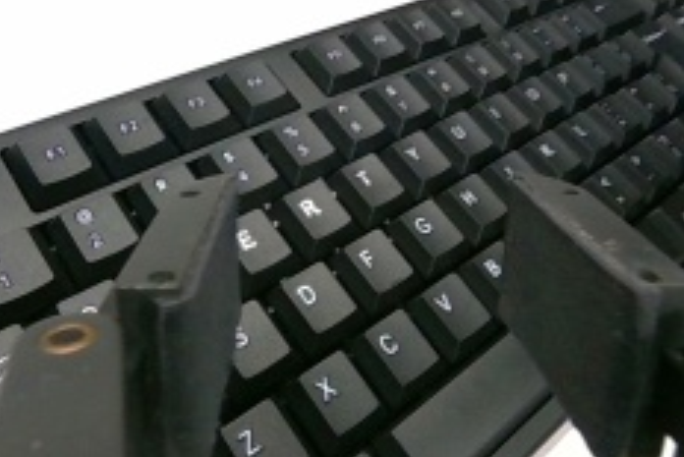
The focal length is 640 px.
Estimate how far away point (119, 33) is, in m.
0.206
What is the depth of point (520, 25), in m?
0.238
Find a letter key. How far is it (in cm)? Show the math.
Pixel: (372, 263)
Opposite edges: (353, 242), (397, 301)
Apparent size = √((397 - 353)² + (301 - 242)²) = 74 px
True size ≈ 1.7 cm
Distance = focal length × true size / apparent size = 640 × 1.7 / 74 = 14.7 cm
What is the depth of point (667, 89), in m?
0.233
